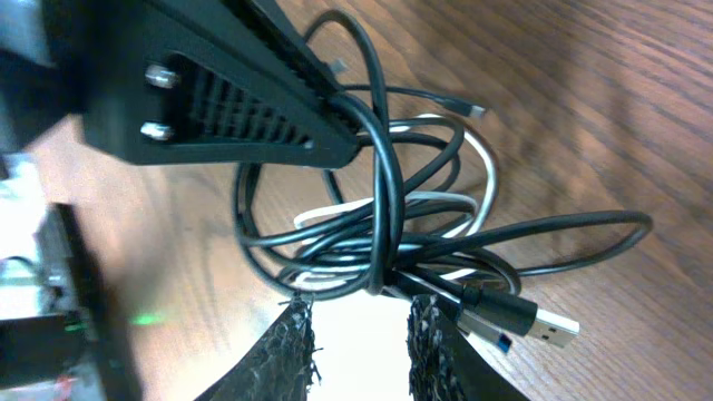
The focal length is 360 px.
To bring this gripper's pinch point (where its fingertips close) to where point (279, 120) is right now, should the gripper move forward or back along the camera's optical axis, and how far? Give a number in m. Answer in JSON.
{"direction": "forward", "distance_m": 0.022}

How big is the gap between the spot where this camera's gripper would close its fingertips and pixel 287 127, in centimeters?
6.6

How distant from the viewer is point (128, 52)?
0.300 ft

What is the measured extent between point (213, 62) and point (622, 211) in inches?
7.86

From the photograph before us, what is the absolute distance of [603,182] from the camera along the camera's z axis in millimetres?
191

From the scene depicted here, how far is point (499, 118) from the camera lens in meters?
0.225

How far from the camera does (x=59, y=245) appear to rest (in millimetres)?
431

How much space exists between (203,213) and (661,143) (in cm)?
34.7

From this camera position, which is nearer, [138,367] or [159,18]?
[159,18]

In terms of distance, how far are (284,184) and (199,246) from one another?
0.111m

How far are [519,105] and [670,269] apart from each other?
0.115 m

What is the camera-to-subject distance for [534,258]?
201 millimetres

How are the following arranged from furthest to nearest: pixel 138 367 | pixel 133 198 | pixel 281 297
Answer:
1. pixel 133 198
2. pixel 138 367
3. pixel 281 297

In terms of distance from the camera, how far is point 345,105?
11.8cm

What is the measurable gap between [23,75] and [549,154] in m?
0.226

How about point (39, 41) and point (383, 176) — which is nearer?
point (39, 41)

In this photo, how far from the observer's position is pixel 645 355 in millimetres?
170

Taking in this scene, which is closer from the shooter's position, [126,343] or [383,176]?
[383,176]

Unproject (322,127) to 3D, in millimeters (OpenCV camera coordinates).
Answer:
(-10, -23, 118)

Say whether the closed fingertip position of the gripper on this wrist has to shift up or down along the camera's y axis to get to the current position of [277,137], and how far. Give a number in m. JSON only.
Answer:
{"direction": "up", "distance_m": 0.056}

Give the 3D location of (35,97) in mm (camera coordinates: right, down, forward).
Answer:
(-78, -25, 87)

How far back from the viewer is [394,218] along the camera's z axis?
0.112m

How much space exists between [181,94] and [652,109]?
0.223 metres

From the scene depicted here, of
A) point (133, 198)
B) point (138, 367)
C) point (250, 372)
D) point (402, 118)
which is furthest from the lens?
point (133, 198)

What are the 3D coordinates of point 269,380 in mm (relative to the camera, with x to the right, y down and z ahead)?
(-15, 33, 66)

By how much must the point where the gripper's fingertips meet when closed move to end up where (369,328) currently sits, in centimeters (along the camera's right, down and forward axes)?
(1.1, 5.2, 14.7)

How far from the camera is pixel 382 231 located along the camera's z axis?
11.4 cm
